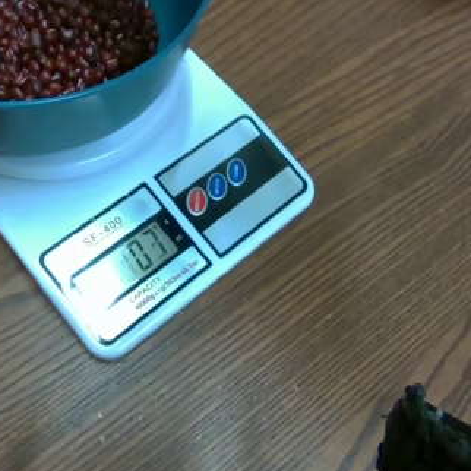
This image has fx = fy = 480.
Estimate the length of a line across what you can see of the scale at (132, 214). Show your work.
Physical size ≈ 15.0 cm
Edges: (13, 248), (227, 85)
Apparent size = √((227 - 13)² + (248 - 85)²) = 269 px
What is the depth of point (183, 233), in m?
0.24
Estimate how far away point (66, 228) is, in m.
0.24
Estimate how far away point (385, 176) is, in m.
0.28
